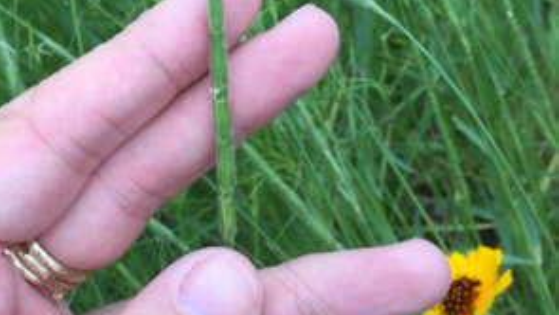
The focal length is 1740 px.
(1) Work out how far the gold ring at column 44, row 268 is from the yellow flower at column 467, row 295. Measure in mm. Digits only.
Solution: 83
